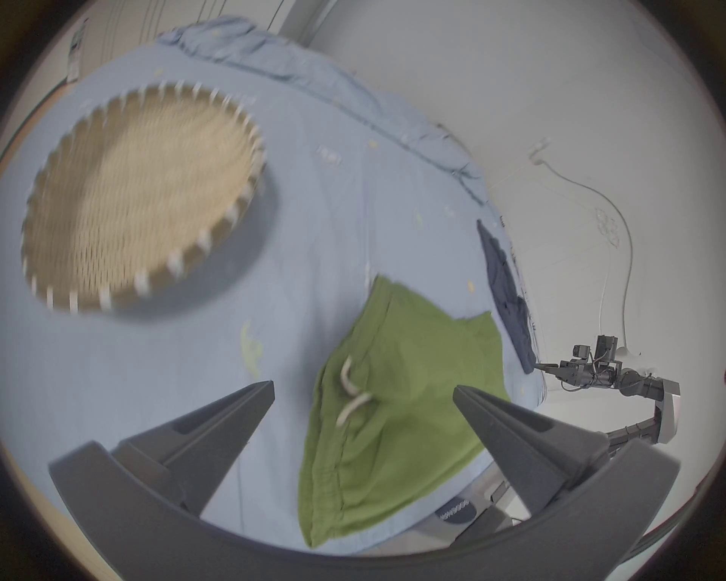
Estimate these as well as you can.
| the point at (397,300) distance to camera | 26.7 cm |
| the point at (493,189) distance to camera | 110.5 cm |
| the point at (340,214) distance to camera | 28.8 cm |
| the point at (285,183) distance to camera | 24.7 cm |
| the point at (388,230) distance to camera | 34.1 cm |
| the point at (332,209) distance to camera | 28.2 cm |
